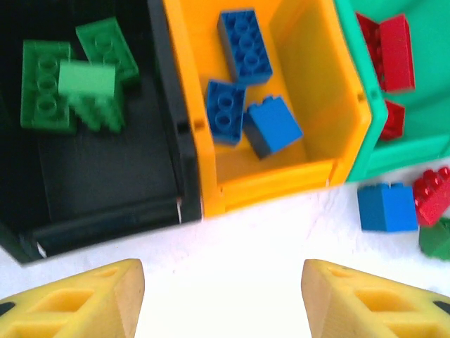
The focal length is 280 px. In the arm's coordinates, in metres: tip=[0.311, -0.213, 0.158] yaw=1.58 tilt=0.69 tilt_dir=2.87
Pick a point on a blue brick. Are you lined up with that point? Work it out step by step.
Blue brick: pixel (240, 32)
Spot straight below the gripper: (184, 247)
Error right in the picture ≈ 0.042 m
Error up in the picture ≈ 0.183 m
Picture right, in the arm's axes = (cos(yaw), sin(yaw)) = (cos(1.58), sin(1.58)) = (-0.009, 1.000)
Picture up, in the arm's axes = (-sin(yaw), cos(yaw)) = (-1.000, -0.009)
Move = error right × picture right + error up × picture up = 0.042 × (-0.009, 1.000) + 0.183 × (-1.000, -0.009) = (-0.183, 0.040) m
New position = tip + move = (0.311, -0.213) + (-0.183, 0.040) = (0.128, -0.173) m
Length of the move = √((-0.183)² + 0.040²) = 0.187 m
Lined up (within 0.02 m)? 0.187 ≥ 0.02, so no
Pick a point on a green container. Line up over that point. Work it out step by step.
Green container: pixel (424, 142)
Spot straight below the gripper: (184, 247)
Error right in the picture ≈ 0.198 m
Error up in the picture ≈ 0.085 m
Picture right, in the arm's axes = (cos(yaw), sin(yaw)) = (cos(1.58), sin(1.58)) = (-0.009, 1.000)
Picture up, in the arm's axes = (-sin(yaw), cos(yaw)) = (-1.000, -0.009)
Move = error right × picture right + error up × picture up = 0.198 × (-0.009, 1.000) + 0.085 × (-1.000, -0.009) = (-0.087, 0.197) m
New position = tip + move = (0.311, -0.213) + (-0.087, 0.197) = (0.224, -0.016) m
Length of the move = √((-0.087)² + 0.197²) = 0.215 m
Lined up before the move (within 0.02 m)? 0.215 ≥ 0.02, so no
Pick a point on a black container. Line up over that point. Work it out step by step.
Black container: pixel (88, 188)
Spot straight below the gripper: (184, 247)
Error right in the picture ≈ -0.077 m
Error up in the picture ≈ 0.046 m
Picture right, in the arm's axes = (cos(yaw), sin(yaw)) = (cos(1.58), sin(1.58)) = (-0.009, 1.000)
Picture up, in the arm's axes = (-sin(yaw), cos(yaw)) = (-1.000, -0.009)
Move = error right × picture right + error up × picture up = -0.077 × (-0.009, 1.000) + 0.046 × (-1.000, -0.009) = (-0.045, -0.077) m
New position = tip + move = (0.311, -0.213) + (-0.045, -0.077) = (0.266, -0.290) m
Length of the move = √((-0.045)² + (-0.077)²) = 0.089 m
Lined up before the move (within 0.02 m)? 0.089 ≥ 0.02, so no
